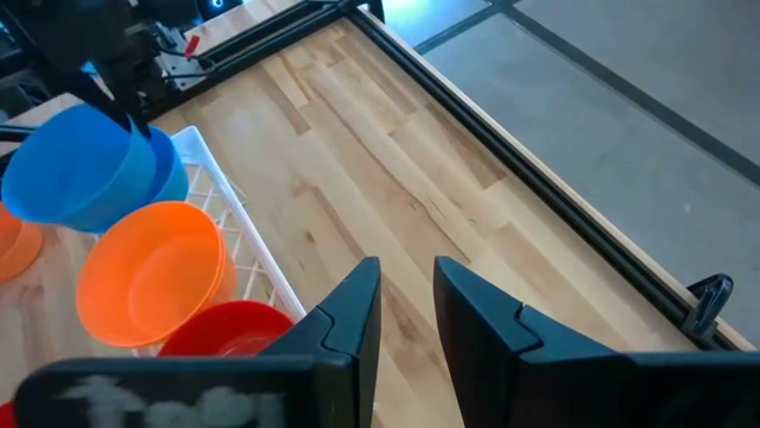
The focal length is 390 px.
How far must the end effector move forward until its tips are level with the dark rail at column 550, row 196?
approx. 36.9 cm
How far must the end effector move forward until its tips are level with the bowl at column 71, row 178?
approx. 25.8 cm
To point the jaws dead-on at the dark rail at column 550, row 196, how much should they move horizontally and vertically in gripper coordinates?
20.6 cm to the right, then 9.8 cm down
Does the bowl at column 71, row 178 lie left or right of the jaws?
left
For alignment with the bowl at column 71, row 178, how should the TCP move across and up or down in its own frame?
30.4 cm to the left, then 4.4 cm down
